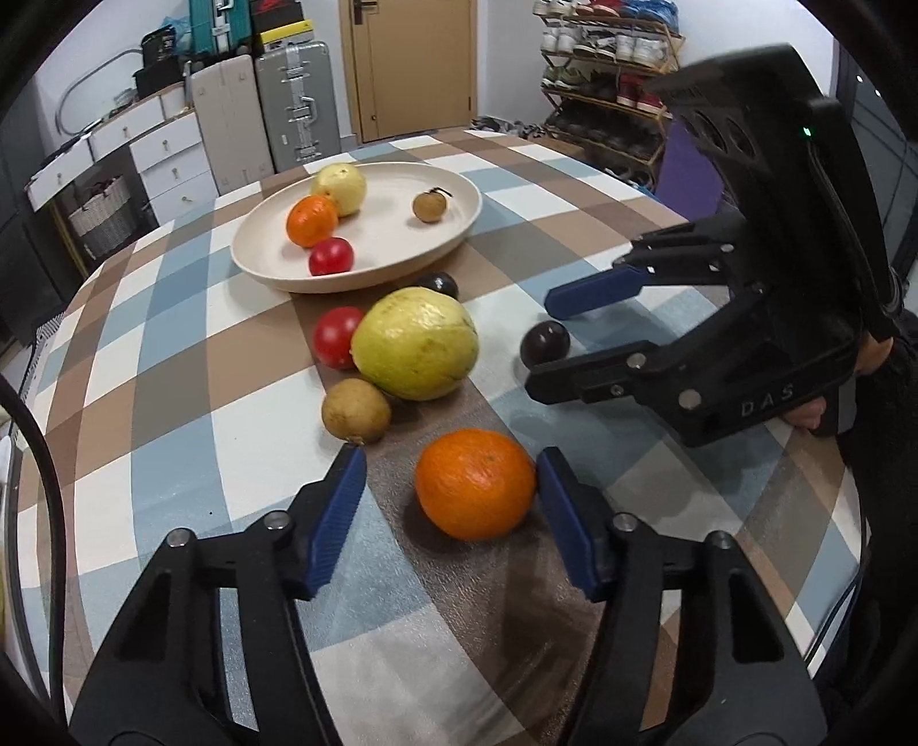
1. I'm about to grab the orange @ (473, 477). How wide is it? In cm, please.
I'd estimate 4.3 centimeters.
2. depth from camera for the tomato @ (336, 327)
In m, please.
Roughly 0.179 meters from the viewpoint.
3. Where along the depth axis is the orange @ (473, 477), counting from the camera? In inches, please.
The orange @ (473, 477) sits about 4.4 inches away.
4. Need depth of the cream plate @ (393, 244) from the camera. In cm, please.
Approximately 27.5 centimeters.
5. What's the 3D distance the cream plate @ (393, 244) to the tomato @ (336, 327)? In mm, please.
Looks like 124 millimeters.
